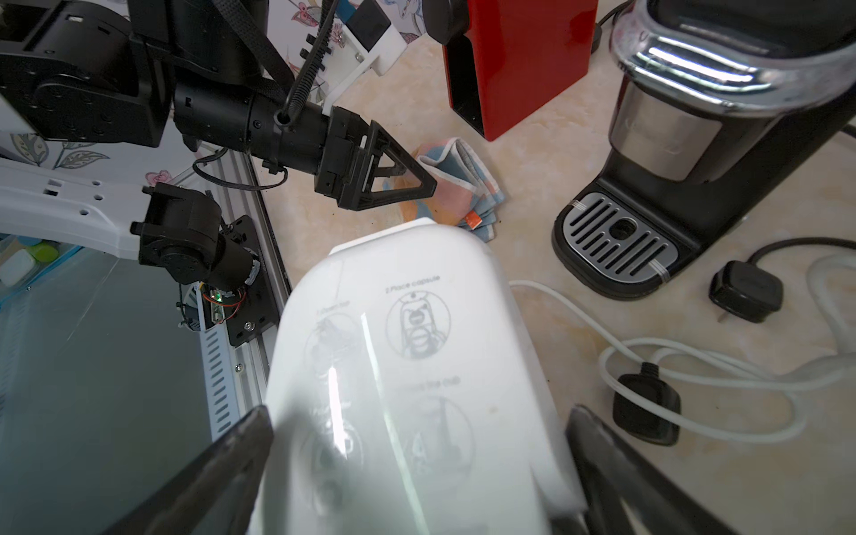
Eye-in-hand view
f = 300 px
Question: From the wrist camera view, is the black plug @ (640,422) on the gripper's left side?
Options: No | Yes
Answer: No

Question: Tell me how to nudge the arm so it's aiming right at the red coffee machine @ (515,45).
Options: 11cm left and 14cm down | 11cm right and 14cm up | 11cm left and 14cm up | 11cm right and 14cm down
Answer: 11cm right and 14cm up

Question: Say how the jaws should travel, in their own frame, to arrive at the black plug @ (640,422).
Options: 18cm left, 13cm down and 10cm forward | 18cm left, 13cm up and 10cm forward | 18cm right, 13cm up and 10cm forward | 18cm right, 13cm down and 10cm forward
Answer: 18cm right, 13cm down and 10cm forward

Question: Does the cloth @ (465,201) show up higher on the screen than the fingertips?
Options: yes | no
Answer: yes

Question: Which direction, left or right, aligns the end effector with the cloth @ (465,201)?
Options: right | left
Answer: right

